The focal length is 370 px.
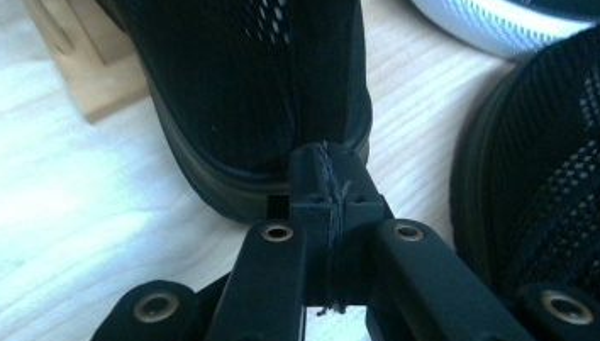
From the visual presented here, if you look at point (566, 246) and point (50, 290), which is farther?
point (50, 290)

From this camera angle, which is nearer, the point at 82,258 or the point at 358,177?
the point at 358,177

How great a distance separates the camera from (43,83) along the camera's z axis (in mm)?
184

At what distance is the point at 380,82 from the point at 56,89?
0.173 metres

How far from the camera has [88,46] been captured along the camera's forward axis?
7.25 inches

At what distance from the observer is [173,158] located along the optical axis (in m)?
0.179

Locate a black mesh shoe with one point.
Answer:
[250, 61]

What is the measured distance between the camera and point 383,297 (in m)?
0.079

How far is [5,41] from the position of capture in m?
0.189

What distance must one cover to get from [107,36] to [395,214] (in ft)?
0.581

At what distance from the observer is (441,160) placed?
197 millimetres

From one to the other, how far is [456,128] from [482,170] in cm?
4.1

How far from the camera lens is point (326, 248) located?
8.3 centimetres

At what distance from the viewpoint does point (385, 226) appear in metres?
0.079

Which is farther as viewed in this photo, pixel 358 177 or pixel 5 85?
pixel 5 85

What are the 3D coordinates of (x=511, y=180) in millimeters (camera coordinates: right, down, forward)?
(87, 4, 155)

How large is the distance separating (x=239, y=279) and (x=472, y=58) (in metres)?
0.215

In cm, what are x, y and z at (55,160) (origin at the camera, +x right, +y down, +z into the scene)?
(-11.7, -0.5, 17.1)
